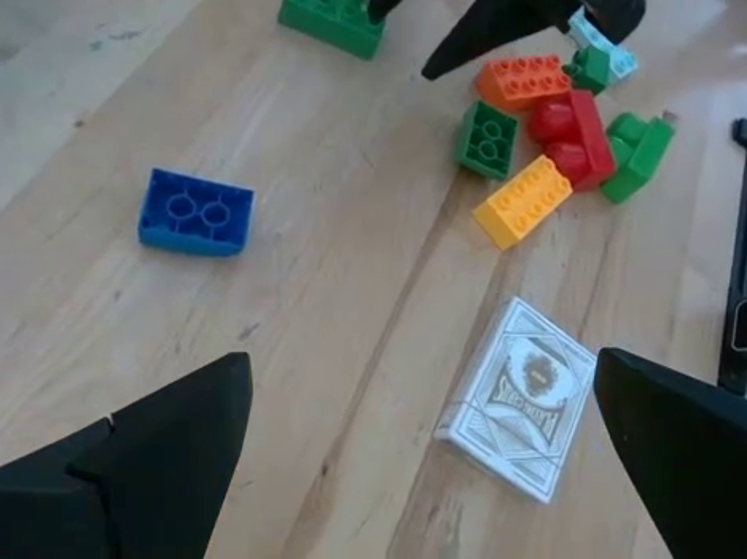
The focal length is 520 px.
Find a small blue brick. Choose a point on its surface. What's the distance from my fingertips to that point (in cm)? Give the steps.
Where the fingertips would meet: at (419, 367), depth ≈ 11.0 cm
Small blue brick: at (196, 209), depth ≈ 25.1 cm
Ahead = object depth − fingertip depth = 25.1 − 11.0 = 14.1 cm
Right of the fingertips ≈ -9.5 cm
Down from the fingertips ≈ -5.2 cm
Straight-line distance = √(ahead² + right² + down²) = √(14.1² + (-9.5)² + (-5.2)²) = 17.8 cm
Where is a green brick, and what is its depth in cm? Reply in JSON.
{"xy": [486, 139], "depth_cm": 32.4}
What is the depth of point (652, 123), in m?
0.369
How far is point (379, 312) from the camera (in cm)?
28.3
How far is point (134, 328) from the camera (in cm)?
23.7
